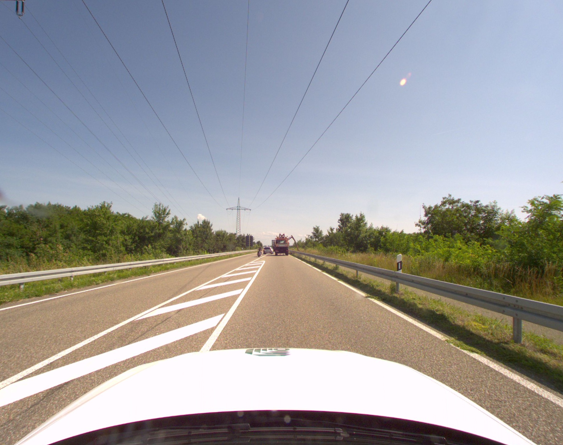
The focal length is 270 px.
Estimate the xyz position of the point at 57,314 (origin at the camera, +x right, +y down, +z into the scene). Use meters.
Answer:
(-5.23, 2.11, 5.81)

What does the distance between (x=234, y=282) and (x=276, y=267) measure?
27.7ft

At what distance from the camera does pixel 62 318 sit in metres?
5.44

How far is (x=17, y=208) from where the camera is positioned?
190 ft

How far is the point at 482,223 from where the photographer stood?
911 inches

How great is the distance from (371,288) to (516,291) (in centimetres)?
382

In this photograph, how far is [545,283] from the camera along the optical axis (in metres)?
6.96

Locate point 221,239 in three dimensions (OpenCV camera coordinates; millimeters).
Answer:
(-15490, 4415, 67500)

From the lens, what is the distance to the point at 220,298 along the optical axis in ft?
26.1

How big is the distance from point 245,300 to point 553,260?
8.78 meters

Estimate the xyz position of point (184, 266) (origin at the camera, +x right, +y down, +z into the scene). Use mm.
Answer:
(-7580, 3380, 20424)

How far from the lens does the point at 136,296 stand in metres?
8.20

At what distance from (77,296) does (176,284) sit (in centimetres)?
347

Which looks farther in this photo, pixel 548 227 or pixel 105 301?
pixel 548 227

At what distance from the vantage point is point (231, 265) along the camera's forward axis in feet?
71.5

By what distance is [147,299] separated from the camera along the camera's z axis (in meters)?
7.57

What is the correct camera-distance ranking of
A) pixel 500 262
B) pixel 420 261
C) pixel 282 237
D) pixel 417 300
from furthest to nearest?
pixel 282 237 > pixel 420 261 > pixel 500 262 > pixel 417 300

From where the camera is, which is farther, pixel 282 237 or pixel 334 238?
pixel 334 238

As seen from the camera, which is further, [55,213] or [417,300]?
[55,213]

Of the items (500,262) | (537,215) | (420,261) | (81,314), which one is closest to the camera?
(81,314)

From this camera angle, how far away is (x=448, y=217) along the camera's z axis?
2276 centimetres

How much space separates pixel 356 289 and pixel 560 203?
24.9ft

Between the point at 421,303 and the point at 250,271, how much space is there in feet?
37.2
